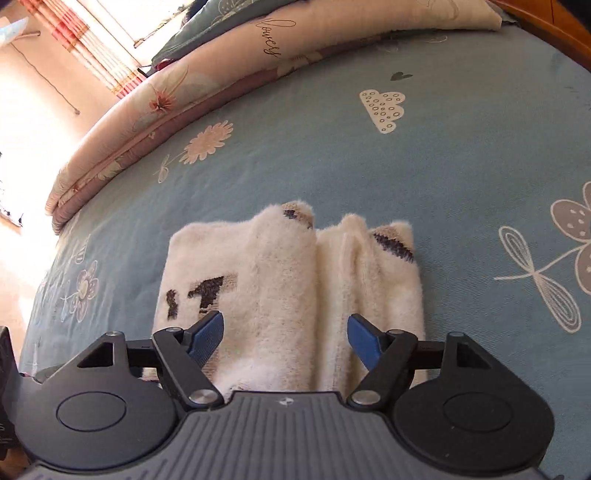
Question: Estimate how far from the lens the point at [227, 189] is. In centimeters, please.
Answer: It's 42.0 cm away.

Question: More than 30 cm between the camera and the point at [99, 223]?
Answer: yes

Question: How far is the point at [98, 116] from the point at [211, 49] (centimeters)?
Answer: I'd say 221.9 cm.

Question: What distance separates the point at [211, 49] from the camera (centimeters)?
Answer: Roughly 50.0 cm.

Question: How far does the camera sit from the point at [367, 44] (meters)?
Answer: The camera is 0.495 m from the point at [367, 44].

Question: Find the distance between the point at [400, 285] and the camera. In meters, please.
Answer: Looks like 0.195 m.

